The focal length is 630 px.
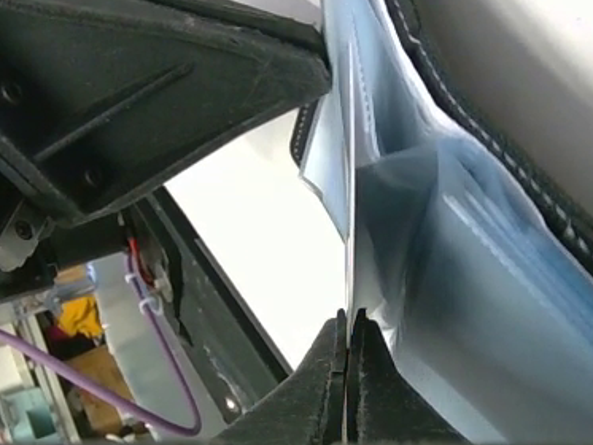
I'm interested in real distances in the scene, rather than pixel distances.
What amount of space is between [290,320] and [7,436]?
7.702ft

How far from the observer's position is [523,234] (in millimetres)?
118

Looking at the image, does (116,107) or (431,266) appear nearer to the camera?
(431,266)

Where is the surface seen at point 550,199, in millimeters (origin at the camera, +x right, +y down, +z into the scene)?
(47, -4, 112)

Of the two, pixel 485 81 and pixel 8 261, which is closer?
pixel 485 81

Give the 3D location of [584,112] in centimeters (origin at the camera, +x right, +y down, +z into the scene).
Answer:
(5.2, -2.0, 10.9)

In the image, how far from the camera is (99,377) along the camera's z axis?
8.204ft

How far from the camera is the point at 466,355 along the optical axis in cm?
14.5

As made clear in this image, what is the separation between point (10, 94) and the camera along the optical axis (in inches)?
6.59

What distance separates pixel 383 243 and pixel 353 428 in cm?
7.0

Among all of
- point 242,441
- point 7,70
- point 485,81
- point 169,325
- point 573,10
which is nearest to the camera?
point 242,441

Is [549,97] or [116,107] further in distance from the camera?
[116,107]

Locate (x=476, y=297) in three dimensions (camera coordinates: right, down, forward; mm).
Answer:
(39, 17, 133)

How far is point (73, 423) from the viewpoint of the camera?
2.27 meters

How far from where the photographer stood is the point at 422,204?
13.9 cm

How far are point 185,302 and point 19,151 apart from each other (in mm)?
284

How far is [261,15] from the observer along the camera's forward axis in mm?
168

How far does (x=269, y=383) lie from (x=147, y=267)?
19.5 cm

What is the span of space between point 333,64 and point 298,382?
0.09m

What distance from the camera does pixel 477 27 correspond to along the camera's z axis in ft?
0.42

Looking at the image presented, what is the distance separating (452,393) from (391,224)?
0.160ft

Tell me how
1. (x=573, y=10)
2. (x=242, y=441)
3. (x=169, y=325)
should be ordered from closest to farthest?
(x=242, y=441)
(x=573, y=10)
(x=169, y=325)

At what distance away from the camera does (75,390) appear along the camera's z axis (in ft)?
8.05
